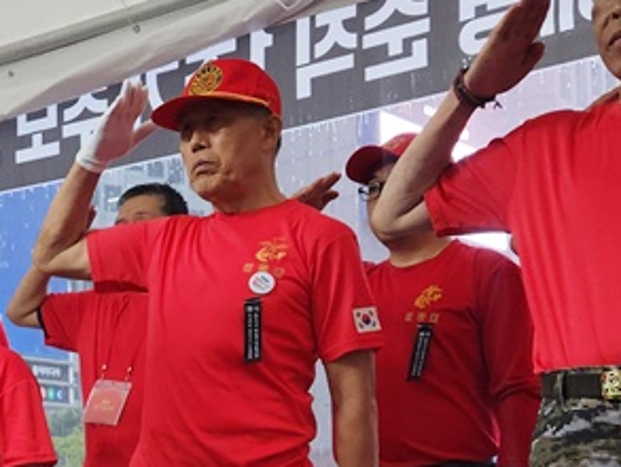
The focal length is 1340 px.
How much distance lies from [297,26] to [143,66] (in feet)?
1.69

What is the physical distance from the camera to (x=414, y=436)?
3017mm

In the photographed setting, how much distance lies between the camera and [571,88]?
3.19 meters

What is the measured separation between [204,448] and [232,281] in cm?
33

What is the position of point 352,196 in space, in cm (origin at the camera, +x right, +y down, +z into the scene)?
(11, -10, 364)

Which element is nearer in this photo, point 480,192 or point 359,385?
point 480,192

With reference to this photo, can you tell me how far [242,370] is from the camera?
2543 millimetres

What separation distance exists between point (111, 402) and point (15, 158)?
4.34 feet

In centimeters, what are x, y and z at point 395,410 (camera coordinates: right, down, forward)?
(19, 40, 305)

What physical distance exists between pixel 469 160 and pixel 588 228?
0.98 feet

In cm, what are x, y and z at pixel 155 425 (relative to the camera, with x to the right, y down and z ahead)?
(-30, 37, 258)

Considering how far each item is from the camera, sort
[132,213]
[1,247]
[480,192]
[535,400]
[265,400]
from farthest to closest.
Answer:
1. [1,247]
2. [132,213]
3. [535,400]
4. [265,400]
5. [480,192]

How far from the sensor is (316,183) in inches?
128

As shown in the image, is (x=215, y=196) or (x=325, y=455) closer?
(x=215, y=196)

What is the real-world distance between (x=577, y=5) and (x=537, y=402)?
921mm

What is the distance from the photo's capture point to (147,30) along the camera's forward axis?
12.7 feet

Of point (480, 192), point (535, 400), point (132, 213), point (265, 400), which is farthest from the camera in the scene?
point (132, 213)

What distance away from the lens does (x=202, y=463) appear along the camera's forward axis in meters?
2.49

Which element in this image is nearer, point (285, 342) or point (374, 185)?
point (285, 342)

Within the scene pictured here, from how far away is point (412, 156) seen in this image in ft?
7.22

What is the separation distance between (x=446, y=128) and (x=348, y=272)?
0.56 metres

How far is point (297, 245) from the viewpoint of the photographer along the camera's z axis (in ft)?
8.73

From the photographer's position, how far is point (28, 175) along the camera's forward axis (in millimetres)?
4308
